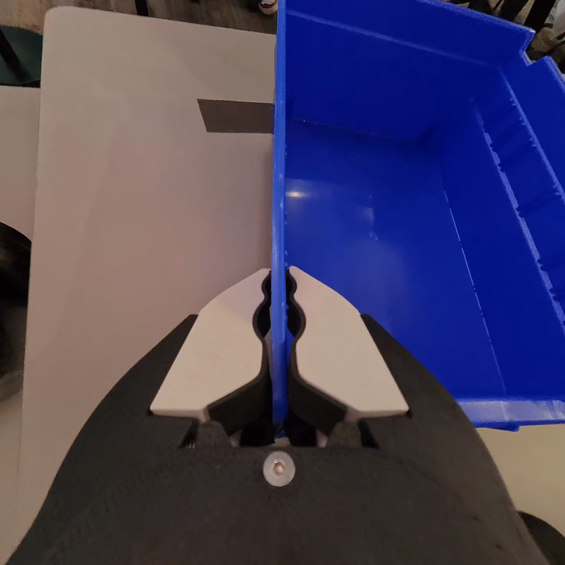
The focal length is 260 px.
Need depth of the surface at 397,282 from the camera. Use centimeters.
Around 22.3 cm.

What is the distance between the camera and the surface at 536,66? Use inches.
Maybe 8.2 in.

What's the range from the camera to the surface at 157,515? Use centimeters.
Estimated at 4.1 cm.

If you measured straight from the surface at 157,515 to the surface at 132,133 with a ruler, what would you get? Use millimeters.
Straight line: 299 mm.

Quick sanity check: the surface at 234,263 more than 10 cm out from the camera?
yes

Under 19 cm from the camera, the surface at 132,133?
no

